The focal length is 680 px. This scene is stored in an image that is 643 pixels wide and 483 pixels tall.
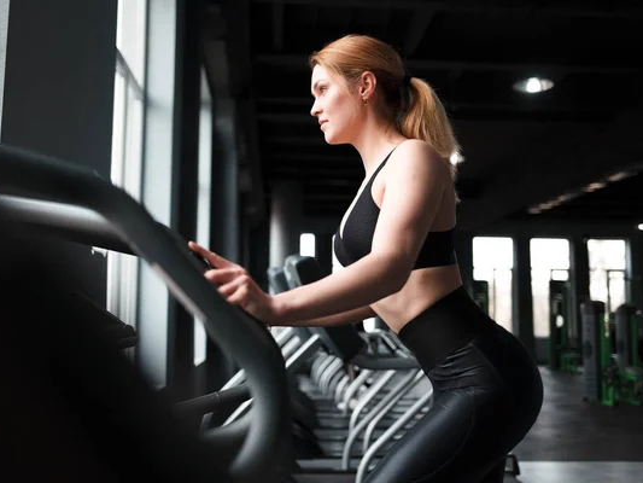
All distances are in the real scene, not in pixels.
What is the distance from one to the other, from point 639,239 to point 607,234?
751 millimetres

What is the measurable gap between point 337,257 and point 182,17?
9.72ft

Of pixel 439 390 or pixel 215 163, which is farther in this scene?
pixel 215 163

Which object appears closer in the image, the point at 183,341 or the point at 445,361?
the point at 445,361

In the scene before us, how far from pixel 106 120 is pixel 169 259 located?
1666 millimetres

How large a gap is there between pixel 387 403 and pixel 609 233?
544 inches

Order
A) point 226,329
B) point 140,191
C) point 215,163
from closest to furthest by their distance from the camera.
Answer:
point 226,329
point 140,191
point 215,163

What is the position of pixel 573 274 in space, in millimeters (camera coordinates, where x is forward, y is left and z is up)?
(15776, -5807, -764)

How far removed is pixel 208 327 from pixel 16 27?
109 cm

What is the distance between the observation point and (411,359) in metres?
3.56

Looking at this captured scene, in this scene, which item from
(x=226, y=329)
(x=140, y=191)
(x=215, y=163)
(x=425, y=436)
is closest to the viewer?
(x=226, y=329)

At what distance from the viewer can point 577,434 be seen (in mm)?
5818

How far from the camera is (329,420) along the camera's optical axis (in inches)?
219

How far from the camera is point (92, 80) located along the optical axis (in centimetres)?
181

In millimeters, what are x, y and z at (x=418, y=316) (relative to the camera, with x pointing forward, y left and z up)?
(1315, -186, -145)

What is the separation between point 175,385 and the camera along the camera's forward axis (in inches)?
17.7

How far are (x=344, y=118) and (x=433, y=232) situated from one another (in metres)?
0.30

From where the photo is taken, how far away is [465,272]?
15196 millimetres

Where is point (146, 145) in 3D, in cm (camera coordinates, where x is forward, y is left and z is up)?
(373, 96, 53)

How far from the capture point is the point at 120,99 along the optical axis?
11.1ft

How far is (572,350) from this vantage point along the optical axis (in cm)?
1318

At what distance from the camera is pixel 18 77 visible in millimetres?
1307

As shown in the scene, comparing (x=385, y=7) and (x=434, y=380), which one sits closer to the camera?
(x=434, y=380)
